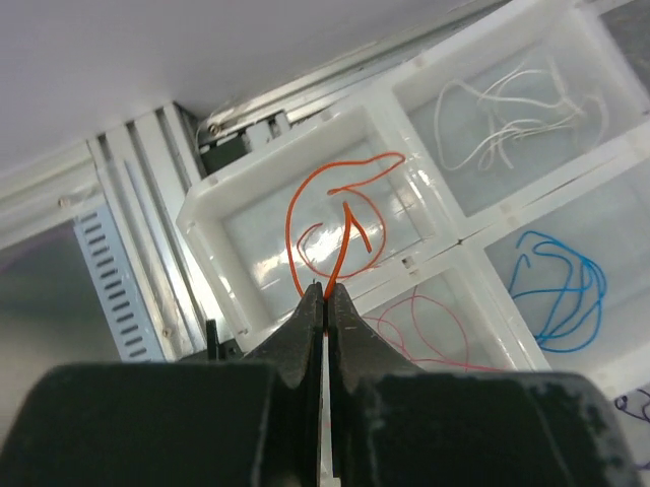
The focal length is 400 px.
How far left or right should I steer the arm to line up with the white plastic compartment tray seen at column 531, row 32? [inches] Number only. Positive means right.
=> 6.1
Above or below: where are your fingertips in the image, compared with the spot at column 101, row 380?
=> above
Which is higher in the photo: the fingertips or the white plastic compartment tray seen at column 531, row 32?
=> the white plastic compartment tray seen at column 531, row 32
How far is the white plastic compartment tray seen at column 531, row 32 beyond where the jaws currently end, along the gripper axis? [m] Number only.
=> 0.230
